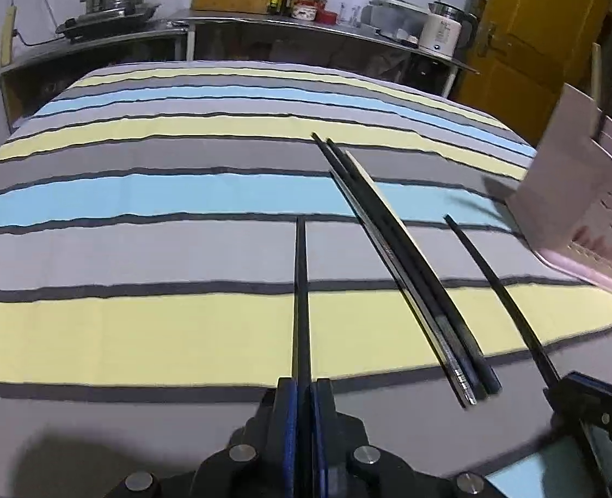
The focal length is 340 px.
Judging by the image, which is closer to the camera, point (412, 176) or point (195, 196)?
point (195, 196)

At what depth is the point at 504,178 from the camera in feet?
1.074

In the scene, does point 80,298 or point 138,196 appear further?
point 138,196

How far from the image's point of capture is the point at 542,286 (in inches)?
7.89

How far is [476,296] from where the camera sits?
178 mm

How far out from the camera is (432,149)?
32.2 cm

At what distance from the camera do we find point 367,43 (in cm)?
130.7

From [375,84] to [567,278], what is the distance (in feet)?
1.322

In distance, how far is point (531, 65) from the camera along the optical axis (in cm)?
120.6

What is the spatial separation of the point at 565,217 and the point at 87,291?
319mm

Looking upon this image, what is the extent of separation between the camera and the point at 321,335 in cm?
14.2

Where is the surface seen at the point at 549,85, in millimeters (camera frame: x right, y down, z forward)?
(1287, -952, 1290)

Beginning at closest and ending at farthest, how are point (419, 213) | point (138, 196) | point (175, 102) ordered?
point (138, 196)
point (419, 213)
point (175, 102)

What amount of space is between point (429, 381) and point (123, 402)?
0.426ft

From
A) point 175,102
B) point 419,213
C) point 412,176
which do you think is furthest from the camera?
point 175,102

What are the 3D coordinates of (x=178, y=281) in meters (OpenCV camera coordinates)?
(-0.060, 0.014, 0.149)

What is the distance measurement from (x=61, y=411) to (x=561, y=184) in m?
0.344

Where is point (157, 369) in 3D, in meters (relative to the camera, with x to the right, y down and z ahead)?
(-0.059, 0.046, 0.117)

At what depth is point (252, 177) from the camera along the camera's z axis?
220mm

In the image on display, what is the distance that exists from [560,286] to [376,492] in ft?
0.782

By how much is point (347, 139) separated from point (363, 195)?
88 mm

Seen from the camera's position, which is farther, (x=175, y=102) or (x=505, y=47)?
(x=505, y=47)

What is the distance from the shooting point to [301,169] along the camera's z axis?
0.239 meters
